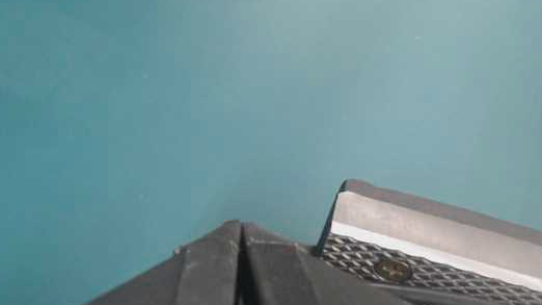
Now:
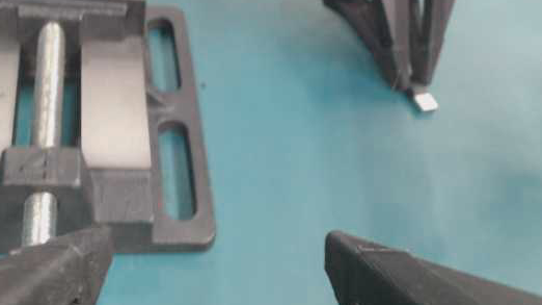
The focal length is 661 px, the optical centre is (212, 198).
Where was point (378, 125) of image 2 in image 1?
out of view
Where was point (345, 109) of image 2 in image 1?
out of view
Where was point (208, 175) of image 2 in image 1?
out of view
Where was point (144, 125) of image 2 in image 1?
out of view
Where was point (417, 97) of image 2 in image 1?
out of view
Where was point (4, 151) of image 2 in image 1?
out of view
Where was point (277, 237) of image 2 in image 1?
out of view
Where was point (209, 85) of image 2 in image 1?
out of view
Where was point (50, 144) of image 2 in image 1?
out of view
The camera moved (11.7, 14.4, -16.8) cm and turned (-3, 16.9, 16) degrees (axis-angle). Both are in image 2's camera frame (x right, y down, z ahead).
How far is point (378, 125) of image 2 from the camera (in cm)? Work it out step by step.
In image 1: out of view, so can't triangulate
Estimated depth ~ 39.8 cm
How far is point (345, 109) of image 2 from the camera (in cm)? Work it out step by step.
In image 1: out of view, so can't triangulate
Estimated depth ~ 40.1 cm
